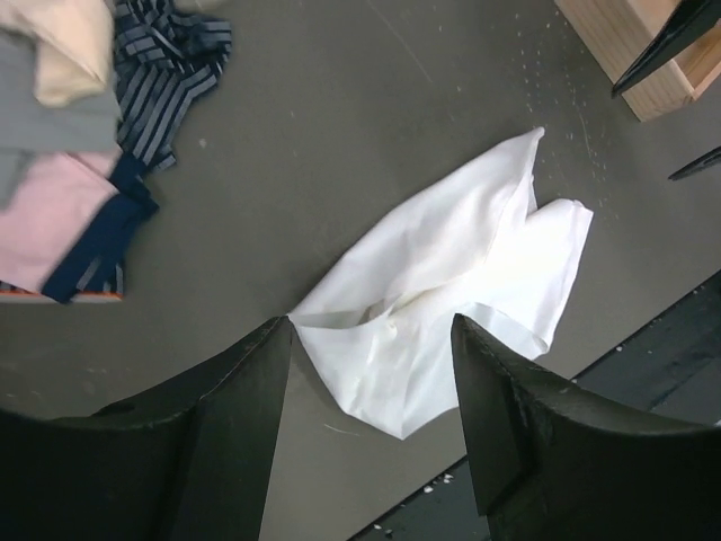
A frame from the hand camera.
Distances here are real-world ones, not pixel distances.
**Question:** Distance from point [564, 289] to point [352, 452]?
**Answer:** 0.213m

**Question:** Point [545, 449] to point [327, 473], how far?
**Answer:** 0.264m

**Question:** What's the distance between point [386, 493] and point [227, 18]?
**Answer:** 0.347m

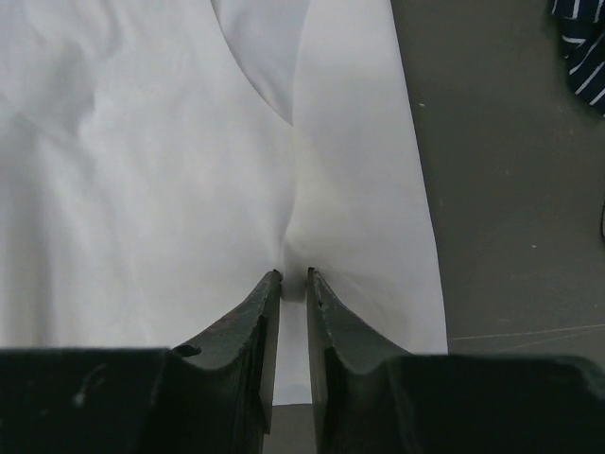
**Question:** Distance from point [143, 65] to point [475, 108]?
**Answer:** 0.118m

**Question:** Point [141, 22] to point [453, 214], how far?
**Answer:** 0.132m

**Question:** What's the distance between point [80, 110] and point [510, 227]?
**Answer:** 0.170m

